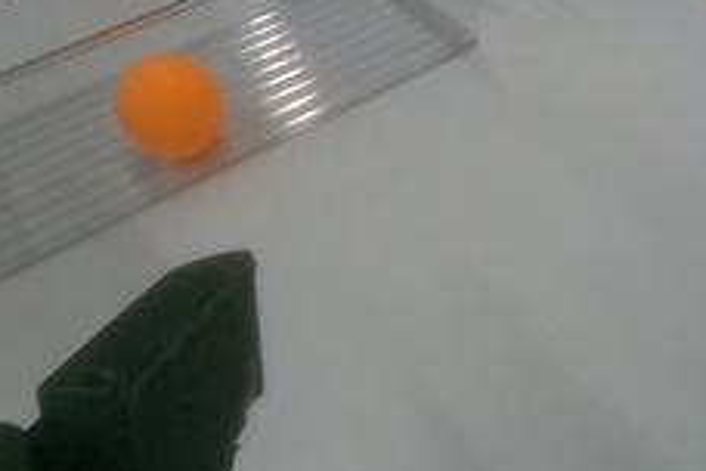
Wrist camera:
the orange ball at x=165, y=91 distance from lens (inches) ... 9.9
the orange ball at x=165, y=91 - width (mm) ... 38
